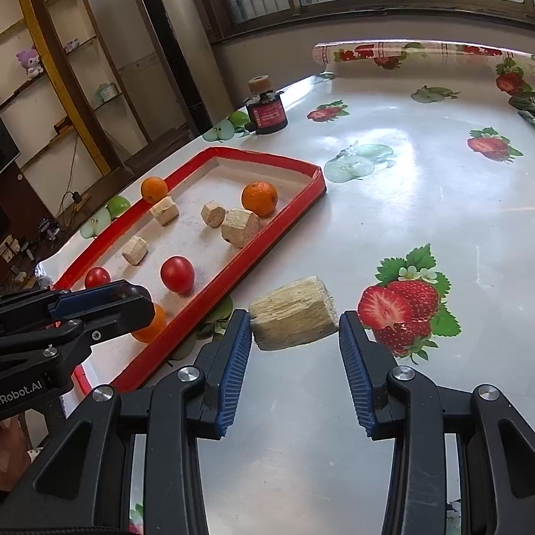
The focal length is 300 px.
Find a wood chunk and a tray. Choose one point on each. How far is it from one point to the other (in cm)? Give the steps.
Wood chunk: pixel (297, 313), depth: about 11.7 cm
Tray: pixel (217, 175), depth: about 39.2 cm
Difference across the image: about 16.2 cm
Depth difference = 39.2 - 11.7 = 27.5 cm
Total distance = sqrt(difference across the image^2 + depth difference^2) = sqrt(16.2^2 + 27.5^2) = 31.9 cm
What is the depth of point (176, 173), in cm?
37.7
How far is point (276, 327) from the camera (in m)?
0.118
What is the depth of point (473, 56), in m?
0.401
